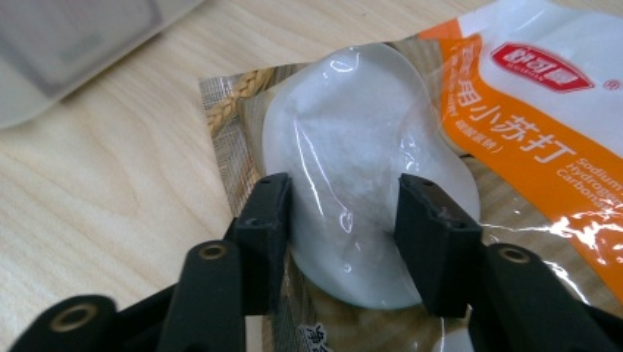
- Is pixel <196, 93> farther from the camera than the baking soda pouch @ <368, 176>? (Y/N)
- Y
